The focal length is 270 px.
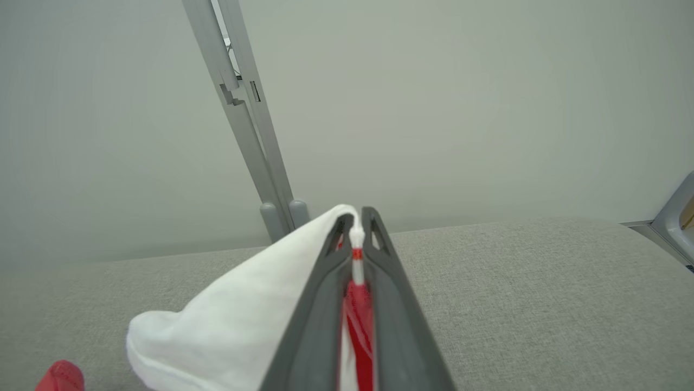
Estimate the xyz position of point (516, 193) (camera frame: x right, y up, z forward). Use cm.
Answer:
(38.3, 0.3, 59.6)

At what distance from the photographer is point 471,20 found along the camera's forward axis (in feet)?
1.30

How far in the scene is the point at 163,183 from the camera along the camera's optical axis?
567mm

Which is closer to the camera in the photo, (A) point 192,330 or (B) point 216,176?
(A) point 192,330

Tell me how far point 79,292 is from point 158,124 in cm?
30.9

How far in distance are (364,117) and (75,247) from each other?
833 millimetres

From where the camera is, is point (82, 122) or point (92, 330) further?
point (82, 122)

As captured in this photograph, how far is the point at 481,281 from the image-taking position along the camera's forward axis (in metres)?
0.26

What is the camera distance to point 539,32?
0.41 m

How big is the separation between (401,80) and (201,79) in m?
0.34

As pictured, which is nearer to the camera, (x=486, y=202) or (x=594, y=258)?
(x=594, y=258)

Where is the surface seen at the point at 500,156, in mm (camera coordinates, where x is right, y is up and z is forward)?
(312, 76, 540)

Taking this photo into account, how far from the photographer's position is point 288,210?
62.4 cm

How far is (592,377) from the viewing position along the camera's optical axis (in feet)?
0.62

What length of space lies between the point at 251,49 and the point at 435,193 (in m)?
0.45

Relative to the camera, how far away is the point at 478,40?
0.41 m

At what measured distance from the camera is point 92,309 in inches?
11.01

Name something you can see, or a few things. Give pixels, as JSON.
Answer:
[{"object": "garment", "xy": [238, 309]}]
